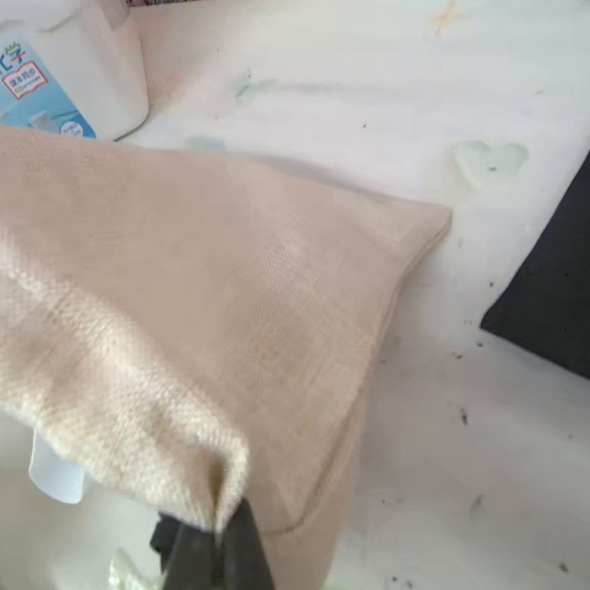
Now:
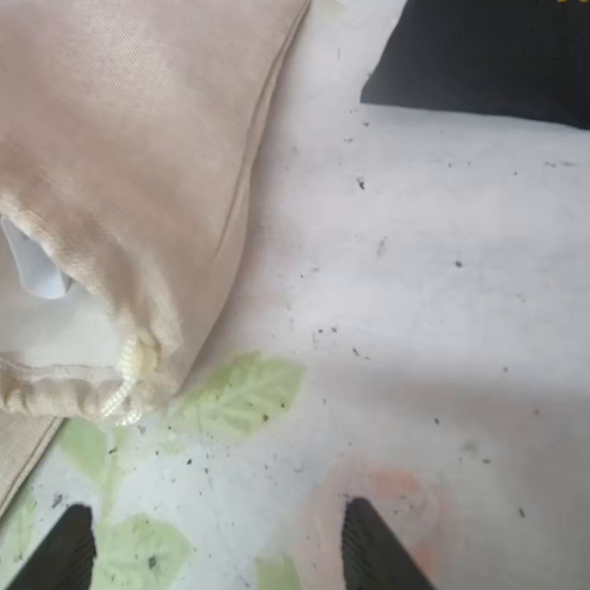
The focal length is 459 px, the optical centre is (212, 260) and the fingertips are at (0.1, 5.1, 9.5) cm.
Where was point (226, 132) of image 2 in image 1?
[349, 342]
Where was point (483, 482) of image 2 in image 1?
out of view
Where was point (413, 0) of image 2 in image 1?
[556, 225]
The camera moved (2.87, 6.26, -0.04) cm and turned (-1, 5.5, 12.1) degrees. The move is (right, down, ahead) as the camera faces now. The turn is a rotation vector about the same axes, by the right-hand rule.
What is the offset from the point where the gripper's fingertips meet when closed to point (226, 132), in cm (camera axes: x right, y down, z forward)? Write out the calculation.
In image 1: (349, 342)
Lens distortion: small, but non-square pixels can throw off triangulation
Depth by eye ≈ 18.9 cm
Right of the camera ≈ 0.6 cm
Down from the camera ≈ -4.9 cm
From the fingertips = (right, down, depth) - fingertips = (0.6, -4.9, 18.9) - (0.1, 5.1, 9.5) = (0.5, -10.0, 9.4) cm
Between the fingers? no
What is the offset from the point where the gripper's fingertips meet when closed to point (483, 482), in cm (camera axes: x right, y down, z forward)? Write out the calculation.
In image 1: out of view, so can't triangulate
Depth by eye ≈ 12.8 cm
Right of the camera ≈ 7.6 cm
Down from the camera ≈ 5.8 cm
From the fingertips = (right, down, depth) - fingertips = (7.6, 5.8, 12.8) - (0.1, 5.1, 9.5) = (7.5, 0.7, 3.3) cm
Between the fingers? no
